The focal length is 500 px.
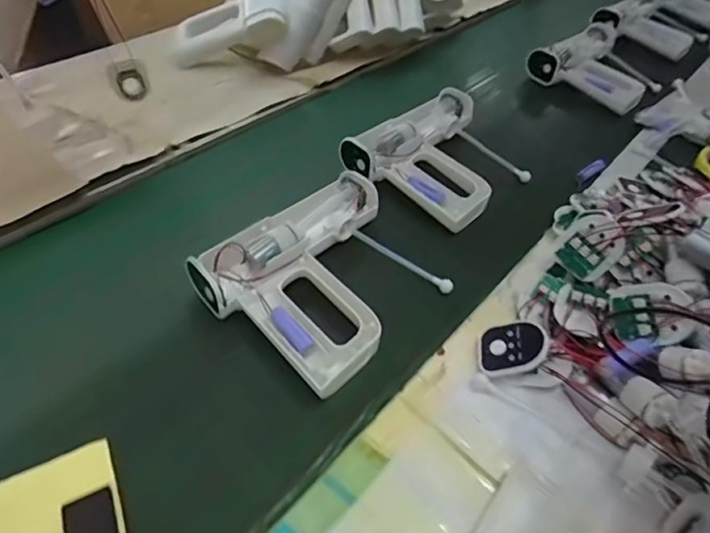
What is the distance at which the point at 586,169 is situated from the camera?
0.635 metres

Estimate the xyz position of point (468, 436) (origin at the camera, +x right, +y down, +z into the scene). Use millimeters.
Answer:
(86, 129, 379)

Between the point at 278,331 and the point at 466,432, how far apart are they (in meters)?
0.174

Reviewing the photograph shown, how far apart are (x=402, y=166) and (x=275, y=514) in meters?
0.415

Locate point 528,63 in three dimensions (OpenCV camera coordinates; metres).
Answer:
(0.309, -0.361, 0.879)

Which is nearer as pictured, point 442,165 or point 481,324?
point 481,324

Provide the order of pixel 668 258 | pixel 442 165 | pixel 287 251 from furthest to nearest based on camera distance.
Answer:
1. pixel 442 165
2. pixel 287 251
3. pixel 668 258

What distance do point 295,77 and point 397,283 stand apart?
1.556ft

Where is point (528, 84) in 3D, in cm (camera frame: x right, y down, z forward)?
(30.3, -31.8, 86.5)

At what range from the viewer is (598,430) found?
38.8cm

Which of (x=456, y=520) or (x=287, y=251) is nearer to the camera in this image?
(x=456, y=520)

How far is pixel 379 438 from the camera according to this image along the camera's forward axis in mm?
378

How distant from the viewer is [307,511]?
340 mm

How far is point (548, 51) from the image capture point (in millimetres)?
845

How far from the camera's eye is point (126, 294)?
0.759 metres

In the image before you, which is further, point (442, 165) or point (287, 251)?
point (442, 165)

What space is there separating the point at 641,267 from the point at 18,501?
50.7 cm

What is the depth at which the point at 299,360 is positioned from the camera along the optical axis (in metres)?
0.416

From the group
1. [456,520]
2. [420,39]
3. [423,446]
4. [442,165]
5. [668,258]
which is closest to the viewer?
[456,520]

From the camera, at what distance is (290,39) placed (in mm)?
806

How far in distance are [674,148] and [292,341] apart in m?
0.585

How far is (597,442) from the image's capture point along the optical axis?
0.381 meters

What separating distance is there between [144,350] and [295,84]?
46.9cm
